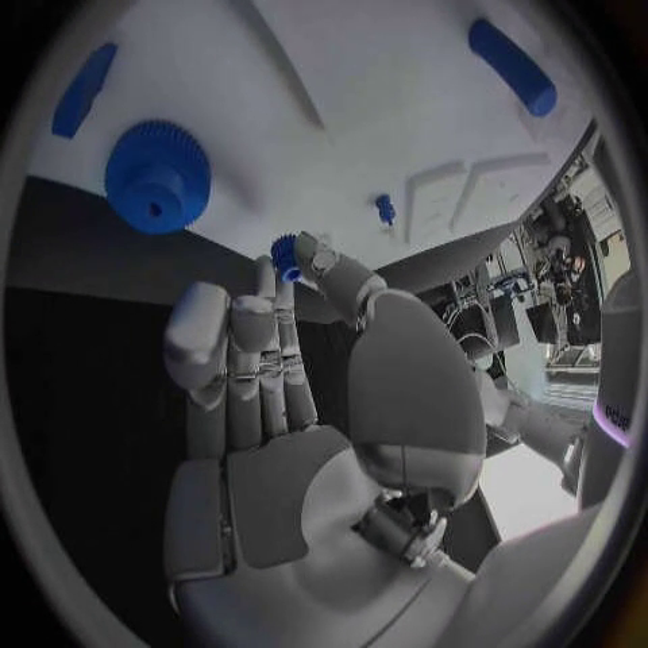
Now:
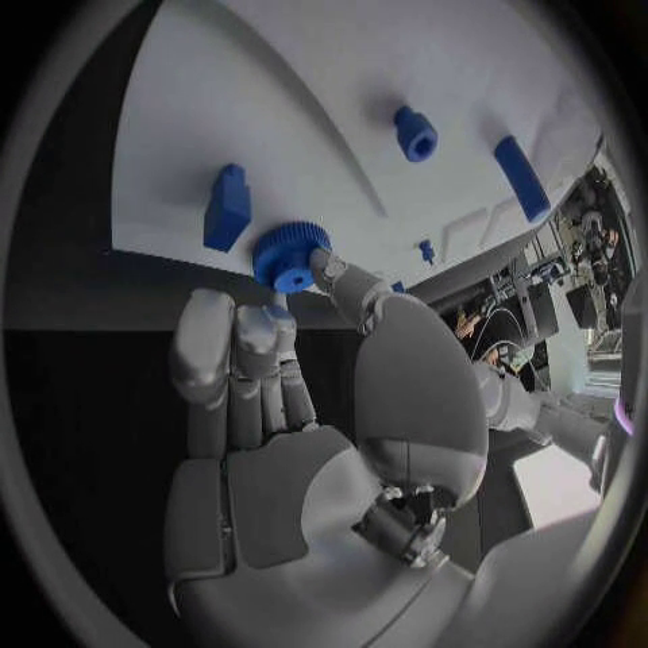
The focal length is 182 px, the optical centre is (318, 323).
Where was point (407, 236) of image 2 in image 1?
[359, 181]
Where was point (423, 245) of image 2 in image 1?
[380, 200]
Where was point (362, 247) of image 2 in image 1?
[294, 184]
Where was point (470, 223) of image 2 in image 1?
[442, 178]
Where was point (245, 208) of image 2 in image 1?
moved
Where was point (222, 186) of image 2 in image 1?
moved
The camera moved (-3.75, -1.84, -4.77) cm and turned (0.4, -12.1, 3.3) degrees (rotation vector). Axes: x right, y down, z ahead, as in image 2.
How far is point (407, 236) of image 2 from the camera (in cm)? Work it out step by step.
In image 1: (359, 181)
Lens distortion: too large to triangulate
Estimated depth ~ 15.6 cm
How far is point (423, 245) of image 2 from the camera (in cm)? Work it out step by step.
In image 1: (380, 200)
Lens distortion: too large to triangulate
Estimated depth ~ 16.9 cm
